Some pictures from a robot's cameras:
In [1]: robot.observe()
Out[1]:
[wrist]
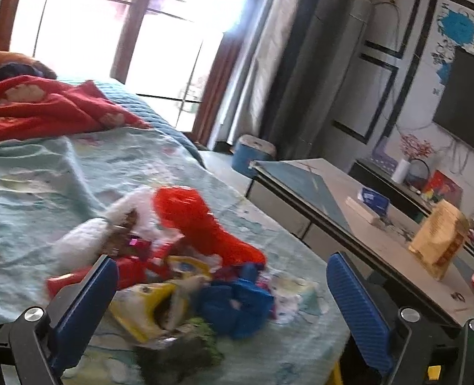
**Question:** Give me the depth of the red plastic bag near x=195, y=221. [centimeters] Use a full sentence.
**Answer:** Along the camera's viewing axis, the red plastic bag near x=195, y=221 is 28.1 cm out.

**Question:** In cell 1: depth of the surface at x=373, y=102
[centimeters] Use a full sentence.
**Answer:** The range from the camera to the surface at x=373, y=102 is 225.2 cm.

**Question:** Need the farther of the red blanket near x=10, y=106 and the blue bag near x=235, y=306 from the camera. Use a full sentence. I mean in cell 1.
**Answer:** When the red blanket near x=10, y=106 and the blue bag near x=235, y=306 are compared by camera distance, the farther is the red blanket.

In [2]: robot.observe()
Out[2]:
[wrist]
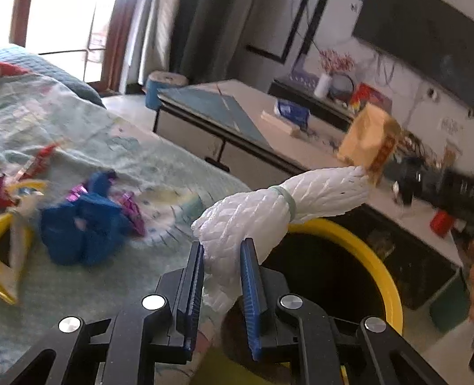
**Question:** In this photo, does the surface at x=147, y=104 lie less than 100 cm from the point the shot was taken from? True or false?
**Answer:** false

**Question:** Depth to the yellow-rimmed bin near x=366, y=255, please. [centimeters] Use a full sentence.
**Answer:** Relative to the camera, the yellow-rimmed bin near x=366, y=255 sits at a depth of 42.8 cm.

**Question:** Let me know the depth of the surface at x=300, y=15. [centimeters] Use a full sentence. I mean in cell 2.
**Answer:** The depth of the surface at x=300, y=15 is 204.3 cm.

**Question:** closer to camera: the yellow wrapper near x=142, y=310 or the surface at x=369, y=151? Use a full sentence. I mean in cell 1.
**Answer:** Between the yellow wrapper near x=142, y=310 and the surface at x=369, y=151, the one that comes first in depth is the yellow wrapper near x=142, y=310.

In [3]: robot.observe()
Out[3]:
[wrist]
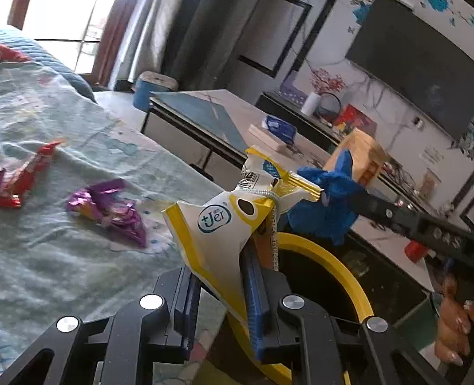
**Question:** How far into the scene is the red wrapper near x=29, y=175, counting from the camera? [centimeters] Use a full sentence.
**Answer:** Seen from the camera, the red wrapper near x=29, y=175 lies at a depth of 20.9 cm.

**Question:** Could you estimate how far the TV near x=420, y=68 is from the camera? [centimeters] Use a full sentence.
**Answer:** Seen from the camera, the TV near x=420, y=68 lies at a depth of 172.9 cm.

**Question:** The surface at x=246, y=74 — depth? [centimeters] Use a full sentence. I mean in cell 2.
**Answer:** The image puts the surface at x=246, y=74 at a depth of 248.3 cm.

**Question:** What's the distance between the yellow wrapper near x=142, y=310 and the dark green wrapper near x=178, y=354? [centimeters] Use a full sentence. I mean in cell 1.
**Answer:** The straight-line distance between the yellow wrapper near x=142, y=310 and the dark green wrapper near x=178, y=354 is 5.1 cm.

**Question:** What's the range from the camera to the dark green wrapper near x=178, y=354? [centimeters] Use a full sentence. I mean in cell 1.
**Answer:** The estimated depth of the dark green wrapper near x=178, y=354 from the camera is 17.9 cm.

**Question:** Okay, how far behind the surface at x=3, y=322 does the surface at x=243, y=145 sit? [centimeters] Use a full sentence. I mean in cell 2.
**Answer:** Depth-wise, the surface at x=243, y=145 exceeds the surface at x=3, y=322 by 78.3 cm.

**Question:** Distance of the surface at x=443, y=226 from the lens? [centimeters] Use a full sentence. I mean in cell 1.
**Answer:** Seen from the camera, the surface at x=443, y=226 lies at a depth of 79.5 cm.

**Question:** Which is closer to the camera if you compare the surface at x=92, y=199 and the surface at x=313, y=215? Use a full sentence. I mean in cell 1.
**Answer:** Comparing the surface at x=92, y=199 and the surface at x=313, y=215, the smaller distance from the camera belongs to the surface at x=92, y=199.

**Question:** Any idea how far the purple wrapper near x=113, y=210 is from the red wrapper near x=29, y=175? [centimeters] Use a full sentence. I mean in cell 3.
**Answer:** The actual distance between the purple wrapper near x=113, y=210 and the red wrapper near x=29, y=175 is close to 9.5 cm.

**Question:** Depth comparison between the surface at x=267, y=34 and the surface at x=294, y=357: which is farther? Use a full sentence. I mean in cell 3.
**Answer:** Checking the surface at x=267, y=34 against the surface at x=294, y=357, the farther from the camera turns out to be the surface at x=267, y=34.

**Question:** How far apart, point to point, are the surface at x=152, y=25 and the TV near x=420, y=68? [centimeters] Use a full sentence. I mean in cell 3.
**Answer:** The actual distance between the surface at x=152, y=25 and the TV near x=420, y=68 is close to 215.2 cm.

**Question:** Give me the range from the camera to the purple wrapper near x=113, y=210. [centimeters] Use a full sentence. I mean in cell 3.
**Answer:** The scene depth at the purple wrapper near x=113, y=210 is 24.1 cm.

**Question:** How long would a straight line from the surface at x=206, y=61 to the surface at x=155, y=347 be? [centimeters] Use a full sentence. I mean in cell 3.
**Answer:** The Euclidean distance from the surface at x=206, y=61 to the surface at x=155, y=347 measures 246.0 cm.

